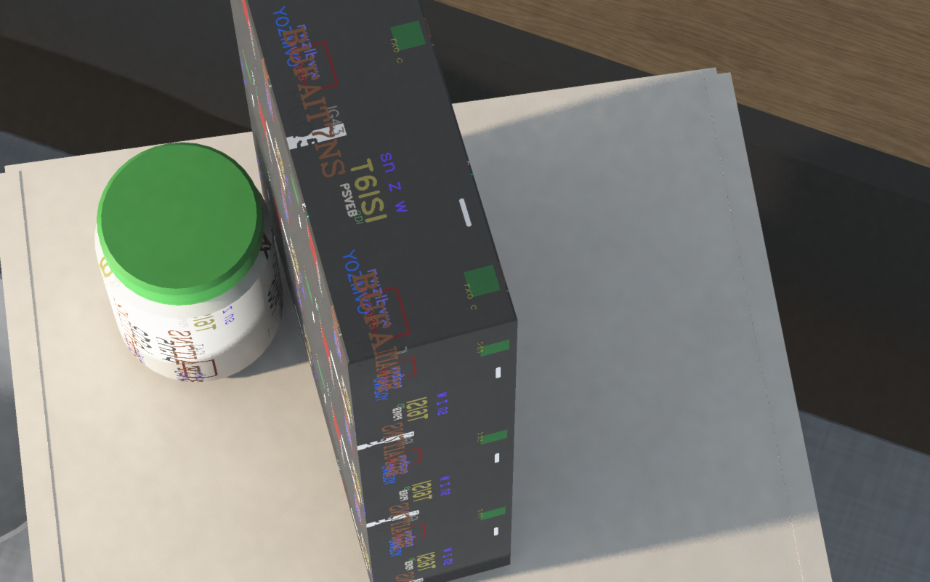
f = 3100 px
distance from camera to the point at (3, 321) (metres): 1.8
nearer of the point at (632, 12) and the point at (335, 449): point at (335, 449)
the jar located at (189, 262) ↔ the point at (288, 407) distance (metres): 0.1
the point at (644, 246)/the point at (0, 458) closer to camera: point at (644, 246)
the jar located at (189, 262) z-depth (metres): 1.2
camera-to-point at (455, 199) distance (metres): 1.0
depth at the point at (288, 407) (metres): 1.3
